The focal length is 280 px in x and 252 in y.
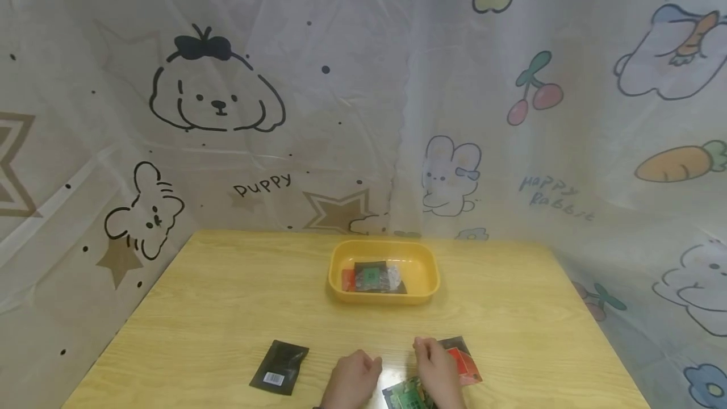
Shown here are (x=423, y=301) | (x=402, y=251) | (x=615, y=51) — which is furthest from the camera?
(x=402, y=251)

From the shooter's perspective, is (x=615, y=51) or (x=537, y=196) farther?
(x=537, y=196)

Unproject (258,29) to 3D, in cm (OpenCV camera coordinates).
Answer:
(-17.2, -29.9, 43.5)

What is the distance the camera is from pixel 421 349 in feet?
1.573

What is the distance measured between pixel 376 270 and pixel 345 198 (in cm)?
21.2

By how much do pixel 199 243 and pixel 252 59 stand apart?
559 mm

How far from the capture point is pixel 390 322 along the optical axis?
0.609m

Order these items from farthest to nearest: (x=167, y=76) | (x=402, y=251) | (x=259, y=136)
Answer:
(x=402, y=251) → (x=259, y=136) → (x=167, y=76)

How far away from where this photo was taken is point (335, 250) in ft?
2.204

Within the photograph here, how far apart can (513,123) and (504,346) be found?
1.614ft

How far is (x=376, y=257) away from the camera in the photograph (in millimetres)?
707

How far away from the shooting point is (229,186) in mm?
670

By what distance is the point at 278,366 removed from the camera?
0.519 meters

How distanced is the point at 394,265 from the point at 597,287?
515 millimetres

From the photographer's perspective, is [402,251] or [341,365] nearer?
[341,365]

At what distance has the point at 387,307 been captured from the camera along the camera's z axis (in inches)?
25.07

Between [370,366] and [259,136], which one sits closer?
[370,366]

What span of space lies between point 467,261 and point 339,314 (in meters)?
0.368

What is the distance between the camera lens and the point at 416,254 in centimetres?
71.1

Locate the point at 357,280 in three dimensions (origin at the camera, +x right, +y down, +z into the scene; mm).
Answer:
(-29, 200, 671)

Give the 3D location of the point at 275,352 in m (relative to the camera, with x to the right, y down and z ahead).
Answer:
(-0.181, 0.316, 0.543)

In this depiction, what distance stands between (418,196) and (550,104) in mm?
329

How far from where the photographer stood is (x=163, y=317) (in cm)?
60.1
